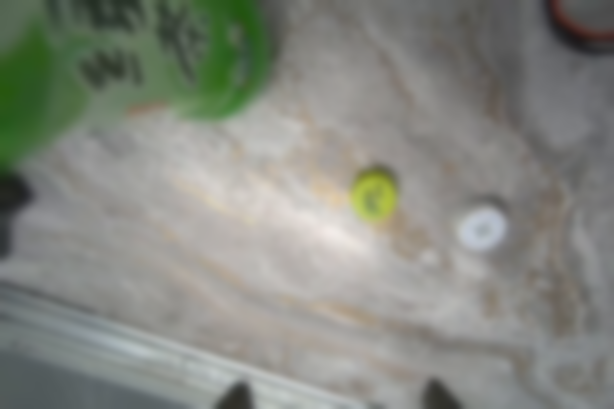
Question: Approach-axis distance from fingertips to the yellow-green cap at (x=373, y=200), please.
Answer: 11.5 cm.

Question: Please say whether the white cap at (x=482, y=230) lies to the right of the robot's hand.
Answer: Yes.

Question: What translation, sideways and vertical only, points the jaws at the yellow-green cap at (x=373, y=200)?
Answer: Right by 2.2 cm and up by 2.8 cm.

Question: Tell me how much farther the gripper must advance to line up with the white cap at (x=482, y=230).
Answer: 11.0 cm.

